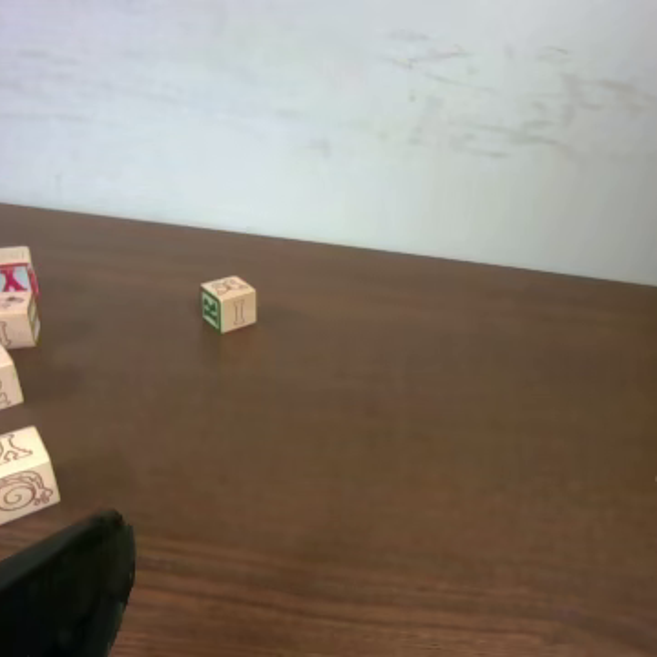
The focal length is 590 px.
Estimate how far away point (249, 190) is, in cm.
60.3
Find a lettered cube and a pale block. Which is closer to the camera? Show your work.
Lettered cube: pixel (10, 466), depth: about 27.3 cm
Pale block: pixel (6, 307), depth: about 38.5 cm
Comparison: 27.3 < 38.5
Closer to the camera: lettered cube
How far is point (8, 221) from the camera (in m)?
0.565
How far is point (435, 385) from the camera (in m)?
0.427
